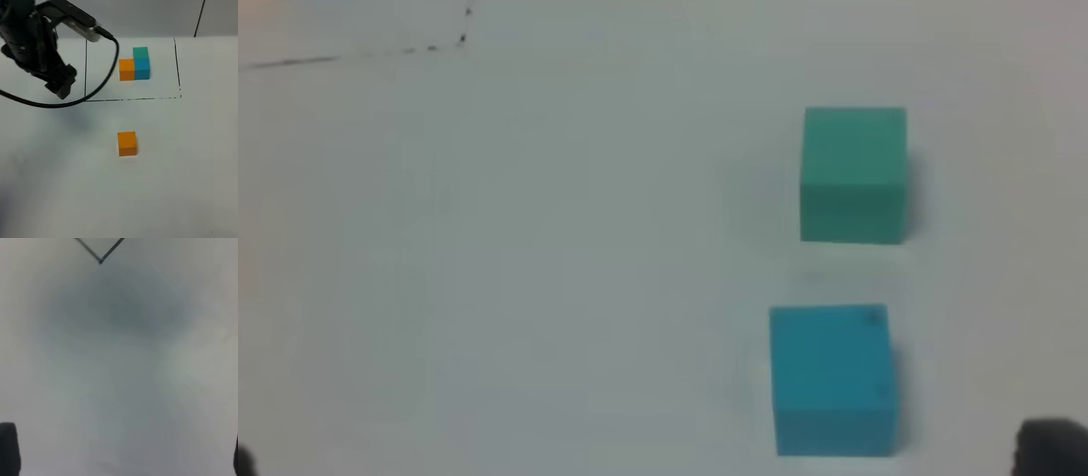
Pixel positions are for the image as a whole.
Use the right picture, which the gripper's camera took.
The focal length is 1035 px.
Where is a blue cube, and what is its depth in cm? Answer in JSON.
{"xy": [834, 379], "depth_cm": 35.0}
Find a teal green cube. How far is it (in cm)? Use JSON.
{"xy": [855, 176], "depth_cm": 39.4}
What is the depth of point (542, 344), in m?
0.416
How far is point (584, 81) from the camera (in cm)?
50.6
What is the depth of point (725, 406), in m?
0.388
